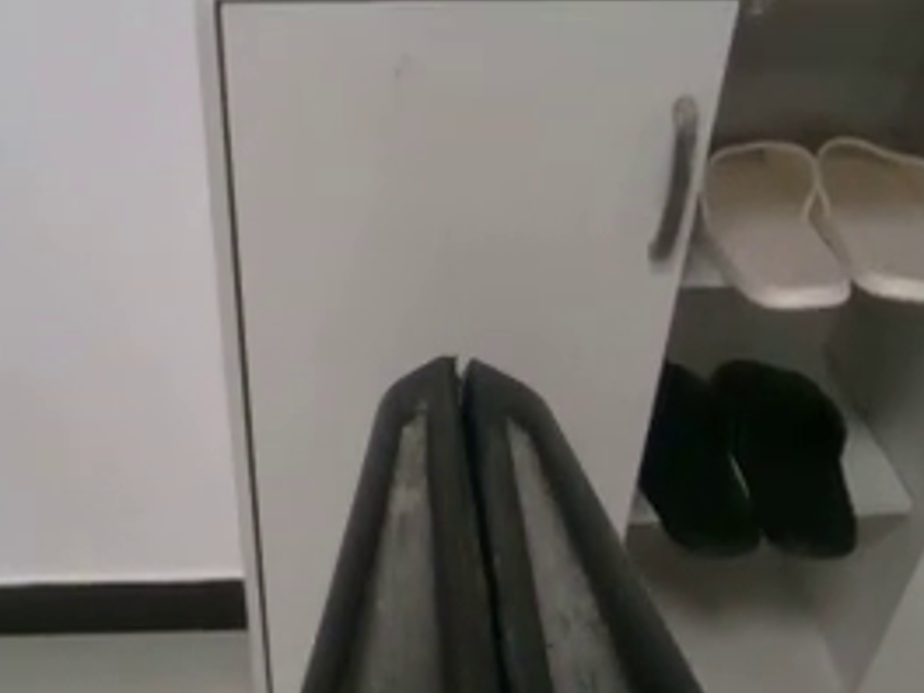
[request] Quick one: is the black slipper at (785, 421) under 8 inches wide?
[reply] yes
[request] What depth does the camera see the black slipper at (785, 421) at? Answer in inches. Leave out the unit.
[reply] 37.1
